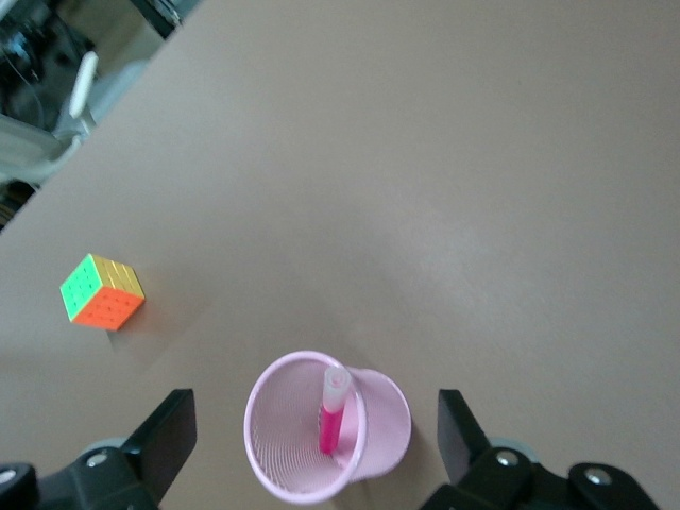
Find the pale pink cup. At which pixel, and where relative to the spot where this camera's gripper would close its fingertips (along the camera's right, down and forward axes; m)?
[377, 437], offset (0.037, 0.073, 0.147)

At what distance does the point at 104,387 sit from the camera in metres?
0.492

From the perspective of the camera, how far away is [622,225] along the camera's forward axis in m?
0.296

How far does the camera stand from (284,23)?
554 mm

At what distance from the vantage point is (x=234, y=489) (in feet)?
1.223

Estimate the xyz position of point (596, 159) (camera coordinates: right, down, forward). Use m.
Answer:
(0.198, -0.078, 0.318)

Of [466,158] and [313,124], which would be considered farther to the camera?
[313,124]

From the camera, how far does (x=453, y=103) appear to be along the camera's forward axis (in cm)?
39.3

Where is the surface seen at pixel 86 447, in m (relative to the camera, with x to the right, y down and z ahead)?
(-0.298, 0.219, 0.475)

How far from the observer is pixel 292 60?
522 mm

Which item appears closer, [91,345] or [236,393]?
[236,393]

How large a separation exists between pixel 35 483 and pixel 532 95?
1.334 ft

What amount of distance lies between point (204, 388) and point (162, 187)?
0.290 m

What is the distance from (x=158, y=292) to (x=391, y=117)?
341mm

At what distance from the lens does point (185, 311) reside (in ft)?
1.542

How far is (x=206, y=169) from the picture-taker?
532mm

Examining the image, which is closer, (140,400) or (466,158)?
(466,158)

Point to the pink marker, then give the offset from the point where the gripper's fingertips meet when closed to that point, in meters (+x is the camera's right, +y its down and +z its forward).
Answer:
(333,412), offset (0.004, 0.036, 0.100)

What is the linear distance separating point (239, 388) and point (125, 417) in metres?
0.163
